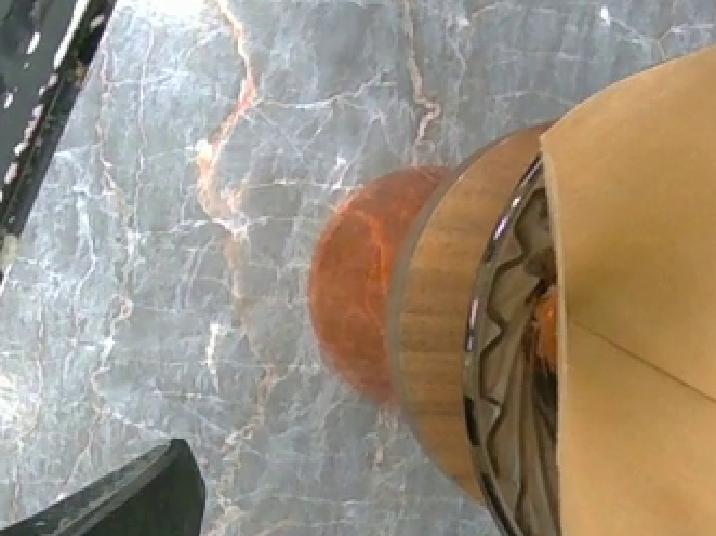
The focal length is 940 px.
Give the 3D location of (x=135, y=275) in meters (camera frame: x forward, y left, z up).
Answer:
(0.329, 0.074, -0.003)

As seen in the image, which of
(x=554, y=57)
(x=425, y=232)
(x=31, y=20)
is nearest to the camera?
(x=425, y=232)

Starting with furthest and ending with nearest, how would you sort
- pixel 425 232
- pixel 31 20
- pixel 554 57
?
pixel 554 57, pixel 31 20, pixel 425 232

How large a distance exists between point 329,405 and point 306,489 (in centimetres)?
3.3

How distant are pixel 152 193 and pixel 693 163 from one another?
0.22 m

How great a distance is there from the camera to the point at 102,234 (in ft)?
1.07

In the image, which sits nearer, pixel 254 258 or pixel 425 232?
pixel 425 232

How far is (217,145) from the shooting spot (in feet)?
1.09

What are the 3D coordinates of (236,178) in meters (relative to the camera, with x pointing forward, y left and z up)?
(0.335, 0.041, 0.030)

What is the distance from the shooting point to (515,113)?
0.36 metres

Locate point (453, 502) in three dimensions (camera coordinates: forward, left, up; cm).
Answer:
(35.7, -3.7, -9.2)

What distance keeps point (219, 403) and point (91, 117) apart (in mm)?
104

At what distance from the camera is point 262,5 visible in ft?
1.10

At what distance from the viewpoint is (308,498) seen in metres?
0.34

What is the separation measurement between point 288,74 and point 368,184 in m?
0.05

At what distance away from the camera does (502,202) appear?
19.5 centimetres

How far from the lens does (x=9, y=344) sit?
321 mm

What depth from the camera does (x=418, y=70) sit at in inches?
13.73

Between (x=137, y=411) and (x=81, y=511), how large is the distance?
8.74 inches

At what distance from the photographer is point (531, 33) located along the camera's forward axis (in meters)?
0.36

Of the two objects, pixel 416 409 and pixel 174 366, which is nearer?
pixel 416 409

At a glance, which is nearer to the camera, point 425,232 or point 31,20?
point 425,232

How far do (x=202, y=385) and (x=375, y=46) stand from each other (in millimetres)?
135
